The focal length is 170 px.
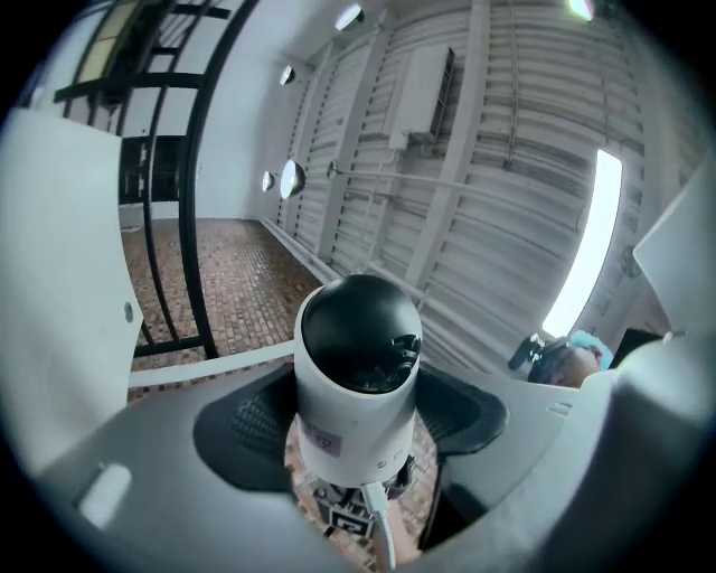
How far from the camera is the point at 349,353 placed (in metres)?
0.062

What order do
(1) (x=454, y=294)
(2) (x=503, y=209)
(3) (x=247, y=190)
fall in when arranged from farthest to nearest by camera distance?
(3) (x=247, y=190) > (1) (x=454, y=294) > (2) (x=503, y=209)

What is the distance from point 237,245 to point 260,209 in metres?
2.885

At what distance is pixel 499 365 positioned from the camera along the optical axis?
131.0 centimetres

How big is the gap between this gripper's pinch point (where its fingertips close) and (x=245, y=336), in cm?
149.8

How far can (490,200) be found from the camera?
50.55 inches

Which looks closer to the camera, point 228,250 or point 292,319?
point 292,319

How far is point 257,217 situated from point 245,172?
1.499 m

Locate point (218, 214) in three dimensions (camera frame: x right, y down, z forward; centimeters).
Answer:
(-425.2, -208.6, 414.8)

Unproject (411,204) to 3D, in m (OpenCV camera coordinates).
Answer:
(0.660, -0.951, 1.908)

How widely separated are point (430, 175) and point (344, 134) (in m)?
1.602

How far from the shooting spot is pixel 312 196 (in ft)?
11.710

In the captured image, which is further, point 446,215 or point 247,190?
point 247,190

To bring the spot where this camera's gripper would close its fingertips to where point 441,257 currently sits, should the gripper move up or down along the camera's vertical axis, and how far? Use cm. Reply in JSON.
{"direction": "up", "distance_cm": 31.9}

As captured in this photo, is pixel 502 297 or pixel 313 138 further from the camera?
pixel 313 138

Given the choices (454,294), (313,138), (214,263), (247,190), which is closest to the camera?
(454,294)

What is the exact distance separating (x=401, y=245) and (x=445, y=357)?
1473 millimetres

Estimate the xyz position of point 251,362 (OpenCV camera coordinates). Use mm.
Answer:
(-663, 503, 902)

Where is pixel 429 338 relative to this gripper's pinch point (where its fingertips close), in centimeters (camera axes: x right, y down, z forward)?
(86.6, 63.5, 180.0)

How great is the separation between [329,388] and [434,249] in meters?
1.774

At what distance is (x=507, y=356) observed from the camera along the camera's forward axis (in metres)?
1.007

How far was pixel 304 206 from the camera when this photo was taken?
12.695 feet

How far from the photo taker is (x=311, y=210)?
12.021 ft

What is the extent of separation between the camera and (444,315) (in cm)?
138.9

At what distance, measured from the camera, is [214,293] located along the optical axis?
150.5 centimetres

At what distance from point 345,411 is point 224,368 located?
1168mm

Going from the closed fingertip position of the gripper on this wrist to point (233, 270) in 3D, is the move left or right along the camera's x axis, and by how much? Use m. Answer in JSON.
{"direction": "left", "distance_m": 1.702}
